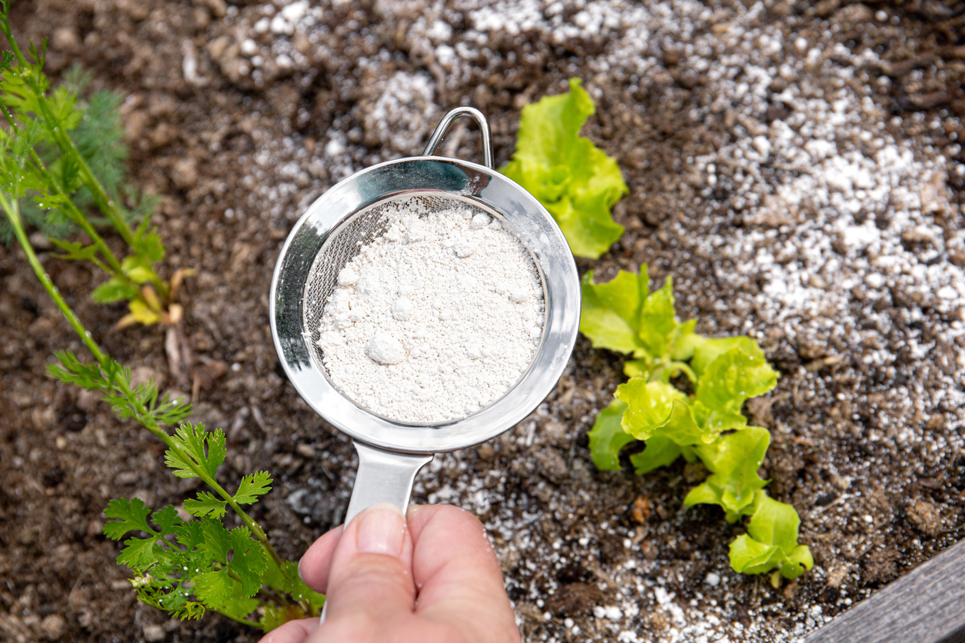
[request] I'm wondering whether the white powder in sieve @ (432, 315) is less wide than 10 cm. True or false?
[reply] True.
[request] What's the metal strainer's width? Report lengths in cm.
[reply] 8.2 cm.
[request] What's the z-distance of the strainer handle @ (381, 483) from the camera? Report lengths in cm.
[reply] 19.7 cm.
